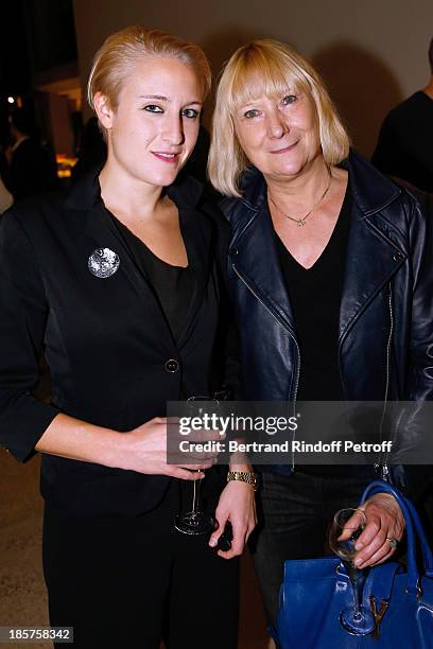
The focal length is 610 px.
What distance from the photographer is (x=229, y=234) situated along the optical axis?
1.63 m

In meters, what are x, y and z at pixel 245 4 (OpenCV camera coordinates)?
(0.22, -2.38, 4.52)

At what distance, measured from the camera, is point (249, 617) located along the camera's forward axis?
95.7 inches

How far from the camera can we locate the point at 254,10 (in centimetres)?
445

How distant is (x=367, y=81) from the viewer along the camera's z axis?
3.80 m

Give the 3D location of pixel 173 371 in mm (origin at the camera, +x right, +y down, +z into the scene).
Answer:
(-94, 103, 1321)

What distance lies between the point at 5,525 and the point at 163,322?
215 cm

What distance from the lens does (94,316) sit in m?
1.27

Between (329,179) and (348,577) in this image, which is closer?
(348,577)

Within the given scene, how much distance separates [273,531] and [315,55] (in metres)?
3.42

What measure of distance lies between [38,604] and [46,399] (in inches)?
81.0

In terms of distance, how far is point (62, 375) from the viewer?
1.32 m

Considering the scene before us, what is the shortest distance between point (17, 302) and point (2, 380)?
0.57 ft

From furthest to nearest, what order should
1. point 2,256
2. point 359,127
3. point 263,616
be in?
point 359,127
point 263,616
point 2,256

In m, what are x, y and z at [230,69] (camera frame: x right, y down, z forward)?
(0.04, -0.67, 1.60)

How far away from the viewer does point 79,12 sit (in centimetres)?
672

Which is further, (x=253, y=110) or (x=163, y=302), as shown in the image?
(x=253, y=110)

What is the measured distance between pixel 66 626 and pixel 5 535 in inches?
67.1

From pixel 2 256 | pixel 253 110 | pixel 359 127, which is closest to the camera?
pixel 2 256

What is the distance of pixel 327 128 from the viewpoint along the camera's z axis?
1.63 meters

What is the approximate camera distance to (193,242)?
147 cm

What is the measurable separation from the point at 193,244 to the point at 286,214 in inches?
13.7

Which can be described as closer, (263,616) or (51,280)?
(51,280)
